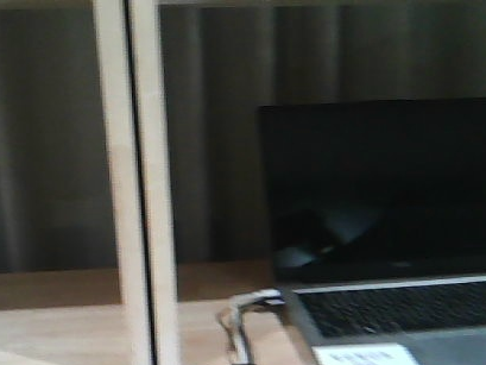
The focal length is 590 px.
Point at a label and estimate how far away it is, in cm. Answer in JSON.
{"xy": [379, 362], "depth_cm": 49.8}
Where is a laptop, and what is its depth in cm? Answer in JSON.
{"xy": [408, 288], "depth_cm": 64.2}
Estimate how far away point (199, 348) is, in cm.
55.1
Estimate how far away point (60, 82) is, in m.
0.745
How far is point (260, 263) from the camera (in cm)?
78.5
